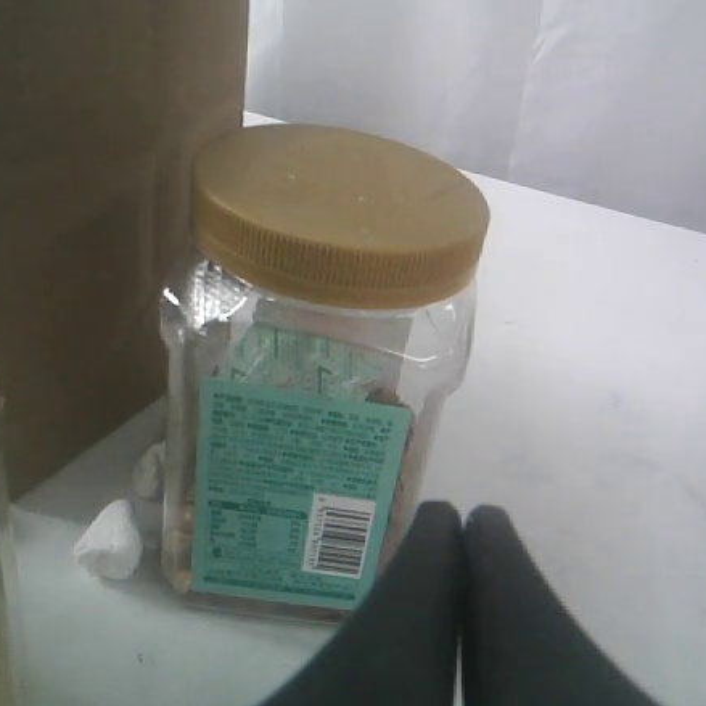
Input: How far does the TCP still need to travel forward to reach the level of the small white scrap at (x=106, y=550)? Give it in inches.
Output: 5.8 inches
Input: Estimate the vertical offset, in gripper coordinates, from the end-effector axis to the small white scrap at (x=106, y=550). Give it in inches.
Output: 3.9 inches down
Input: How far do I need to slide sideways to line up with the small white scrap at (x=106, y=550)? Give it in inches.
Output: 5.0 inches to the left
